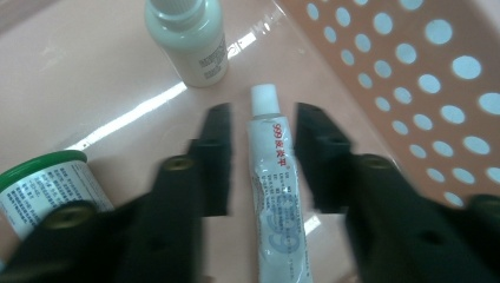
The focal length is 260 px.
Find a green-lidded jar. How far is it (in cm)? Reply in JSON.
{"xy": [45, 182], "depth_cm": 10.6}
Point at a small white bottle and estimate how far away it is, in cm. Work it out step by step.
Location: (189, 38)
Endpoints: (158, 45), (224, 37)
Span in the image = √((224 - 158)² + (45 - 37)²) = 66 px
Actual span ≈ 2.7 cm
Depth = focal length × actual span / span in the image = 260 × 2.7 / 66 = 10.6 cm
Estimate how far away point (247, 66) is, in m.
0.151
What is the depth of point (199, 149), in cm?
8.4
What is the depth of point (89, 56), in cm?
14.7
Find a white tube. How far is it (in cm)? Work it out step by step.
Location: (274, 177)
Endpoints: (253, 186), (298, 182)
Span in the image = √((298 - 253)² + (186 - 182)²) = 45 px
Actual span ≈ 2.2 cm
Depth = focal length × actual span / span in the image = 260 × 2.2 / 45 = 12.7 cm
